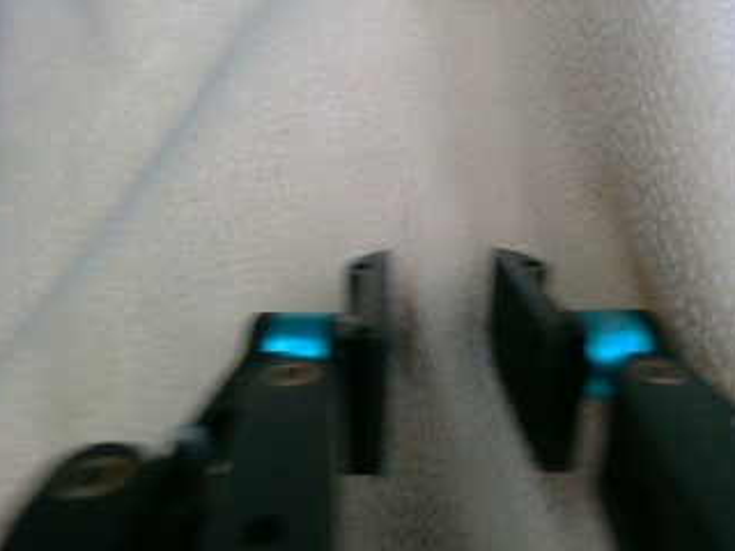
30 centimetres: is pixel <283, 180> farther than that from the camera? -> No.
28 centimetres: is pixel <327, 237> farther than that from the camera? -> No.
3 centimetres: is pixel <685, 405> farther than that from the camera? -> Yes.
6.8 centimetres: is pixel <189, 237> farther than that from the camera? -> Yes.
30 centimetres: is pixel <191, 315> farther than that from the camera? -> No.
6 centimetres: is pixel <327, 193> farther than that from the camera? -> Yes.
